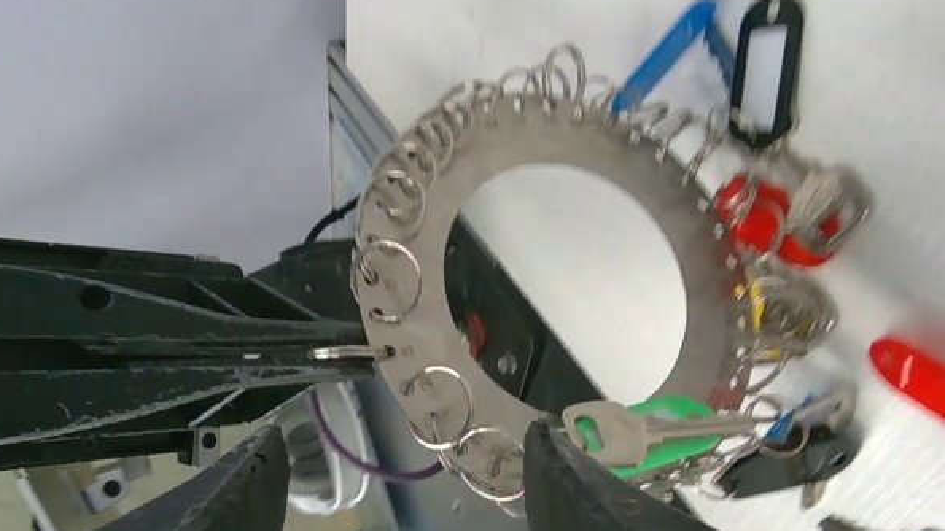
(1) Quick one: tapping the red-tagged key at (928, 380) to move it nearer the green tag at (675, 407). left or right side, as seen in the image?
Solution: Right.
(2) Is a small rightward camera yaw a good way to centre the red-tagged key at (928, 380)?
Solution: Yes.
(3) If you cut the photo in half but wanted to keep the green tag at (675, 407), which half would you throw away, left or right?
Solution: Left.
